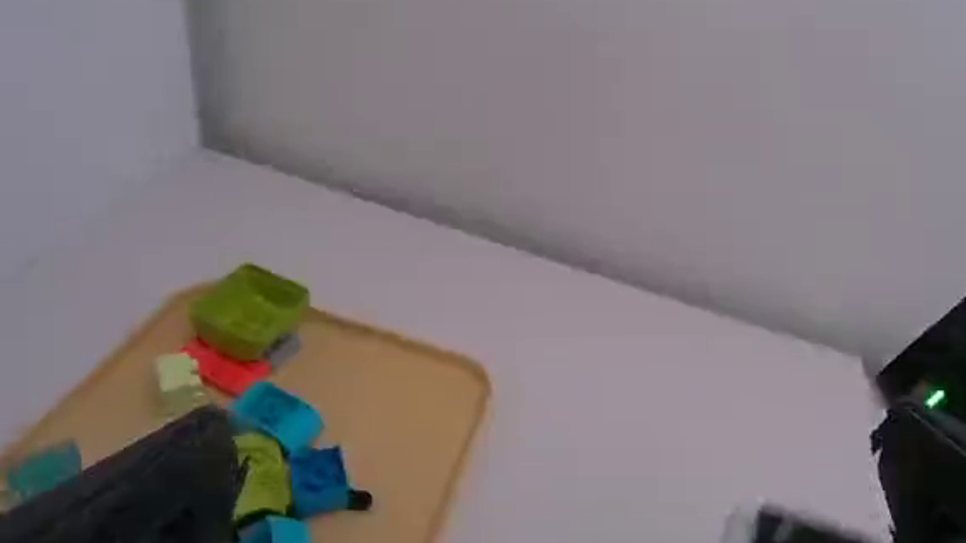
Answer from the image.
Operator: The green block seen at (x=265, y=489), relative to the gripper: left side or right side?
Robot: left
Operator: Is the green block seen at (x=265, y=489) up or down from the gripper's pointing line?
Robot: down
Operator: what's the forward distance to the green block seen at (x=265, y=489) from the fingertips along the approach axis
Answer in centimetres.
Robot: 21.0
